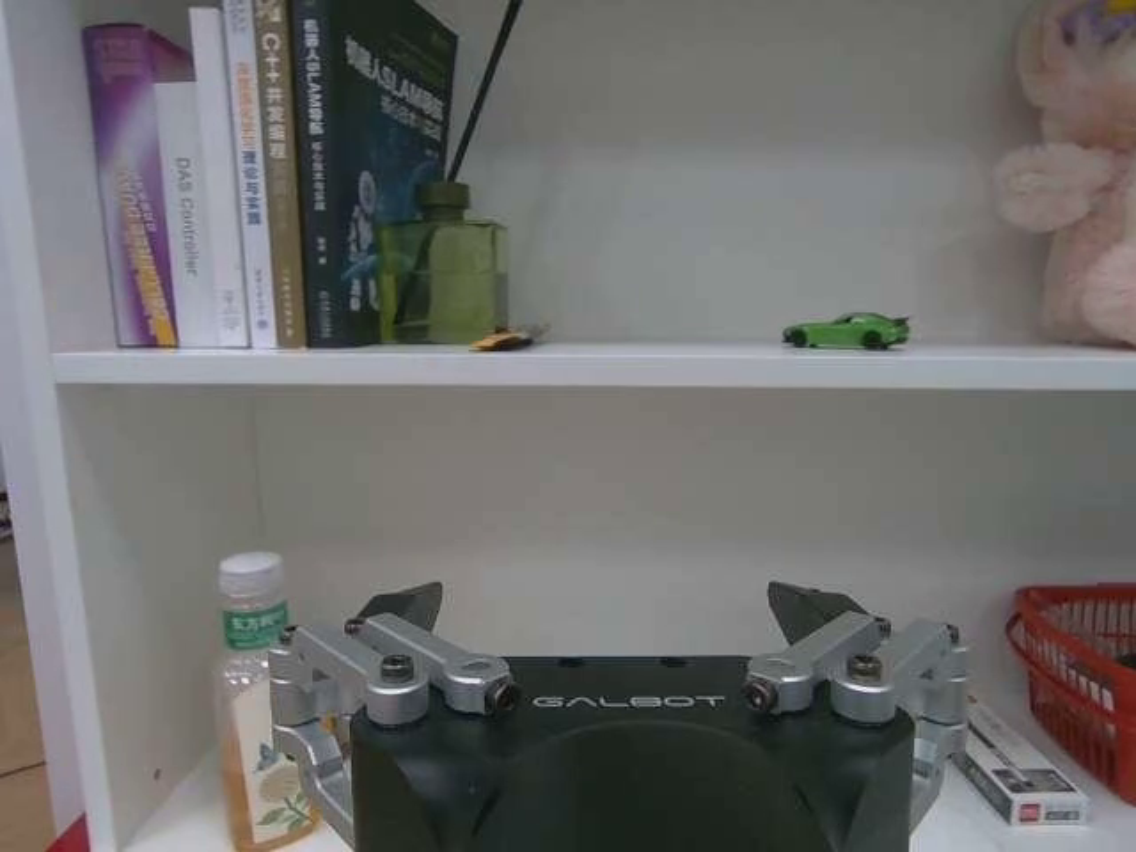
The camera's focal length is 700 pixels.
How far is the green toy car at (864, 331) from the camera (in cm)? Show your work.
True span ≈ 8.1 cm
Endpoints: (783, 331), (909, 331)
Span in pixels = 909 − 783 = 126 px
Depth = focal length × true span ÷ span in pixels = 700 × 8.1 ÷ 126 = 45.0 cm
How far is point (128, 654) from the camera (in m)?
0.49
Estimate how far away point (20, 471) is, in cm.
68.4
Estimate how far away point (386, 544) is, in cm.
68.2
